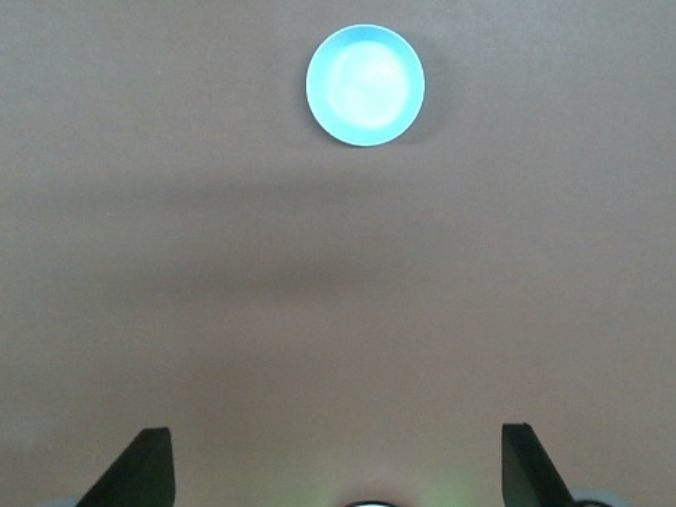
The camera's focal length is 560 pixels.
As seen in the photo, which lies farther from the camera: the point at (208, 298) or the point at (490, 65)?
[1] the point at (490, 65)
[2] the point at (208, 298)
[2] the point at (208, 298)
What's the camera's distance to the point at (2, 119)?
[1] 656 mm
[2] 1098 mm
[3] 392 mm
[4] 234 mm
[1] 656 mm
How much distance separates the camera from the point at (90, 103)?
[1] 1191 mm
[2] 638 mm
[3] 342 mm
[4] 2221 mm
[2] 638 mm
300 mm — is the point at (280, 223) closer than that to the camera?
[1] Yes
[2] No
[2] No
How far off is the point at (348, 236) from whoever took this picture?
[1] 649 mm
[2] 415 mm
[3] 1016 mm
[1] 649 mm
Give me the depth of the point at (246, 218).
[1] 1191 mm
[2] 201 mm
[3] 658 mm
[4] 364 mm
[3] 658 mm
